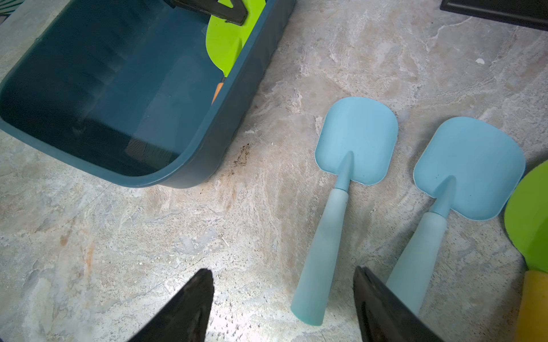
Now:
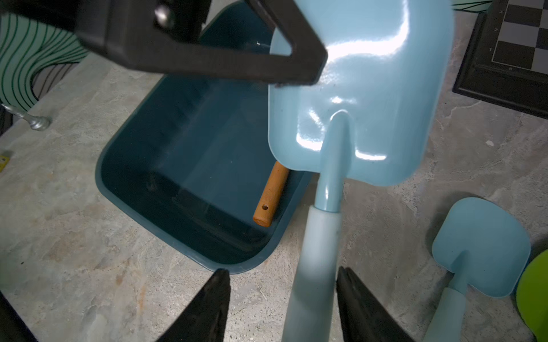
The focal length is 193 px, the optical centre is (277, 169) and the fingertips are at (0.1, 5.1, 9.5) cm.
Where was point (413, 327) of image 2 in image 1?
[390, 260]
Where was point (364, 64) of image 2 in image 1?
out of view
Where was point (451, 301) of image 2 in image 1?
[429, 226]
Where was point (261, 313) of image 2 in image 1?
[222, 260]
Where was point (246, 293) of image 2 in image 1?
[206, 242]
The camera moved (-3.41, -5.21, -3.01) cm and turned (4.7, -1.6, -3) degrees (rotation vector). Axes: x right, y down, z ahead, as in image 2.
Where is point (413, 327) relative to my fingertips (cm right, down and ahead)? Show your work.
In image 1: (390, 260)
Lens distortion: small, but non-square pixels can throw off triangulation
Depth ≈ 18.8 cm
Right of the camera ≈ 13.3 cm
Down from the camera ≈ 14.4 cm
From the fingertips = (right, down, depth) − fingertips = (13.3, 14.4, 18.8) − (0.1, 5.1, 9.5) = (13.2, 9.3, 9.3) cm
If I closed now, would that point be between the fingertips? no
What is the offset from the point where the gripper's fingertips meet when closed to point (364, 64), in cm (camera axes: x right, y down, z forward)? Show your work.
In image 1: out of view, so can't triangulate
Depth ≈ 8.9 cm
Right of the camera ≈ 4.1 cm
Down from the camera ≈ -4.6 cm
From the fingertips = (right, down, depth) − fingertips = (4.1, -4.6, 8.9) − (0.1, 5.1, 9.5) = (4.0, -9.7, -0.6) cm
If I closed now, would that point be between the fingertips? no
